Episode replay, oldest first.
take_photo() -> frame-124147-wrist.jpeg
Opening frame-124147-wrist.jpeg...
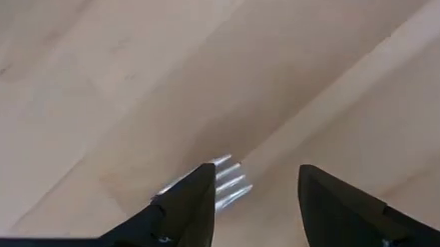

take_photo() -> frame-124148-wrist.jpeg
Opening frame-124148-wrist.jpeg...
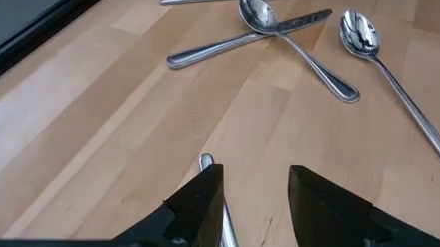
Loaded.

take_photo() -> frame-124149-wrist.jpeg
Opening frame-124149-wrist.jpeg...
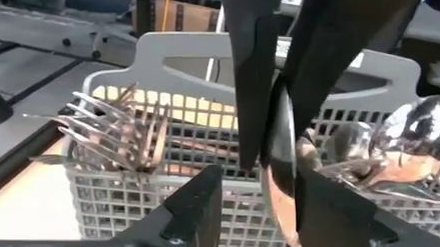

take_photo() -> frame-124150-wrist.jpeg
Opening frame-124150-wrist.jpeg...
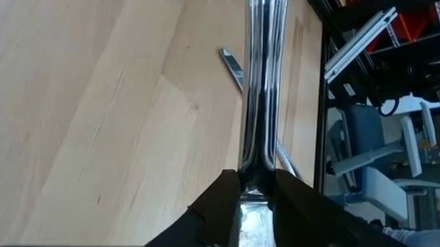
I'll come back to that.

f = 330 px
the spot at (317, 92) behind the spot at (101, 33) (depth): 11.2 inches
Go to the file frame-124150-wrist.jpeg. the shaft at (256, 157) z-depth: 3.8 inches
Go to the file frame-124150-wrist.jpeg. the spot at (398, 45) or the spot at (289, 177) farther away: the spot at (398, 45)
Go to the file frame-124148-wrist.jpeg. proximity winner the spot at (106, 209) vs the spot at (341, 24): the spot at (106, 209)
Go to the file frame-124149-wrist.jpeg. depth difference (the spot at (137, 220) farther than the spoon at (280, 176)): 5.4 inches
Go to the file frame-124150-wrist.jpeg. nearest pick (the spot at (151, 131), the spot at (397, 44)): the spot at (151, 131)
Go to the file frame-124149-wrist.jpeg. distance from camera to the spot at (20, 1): 121.6 inches
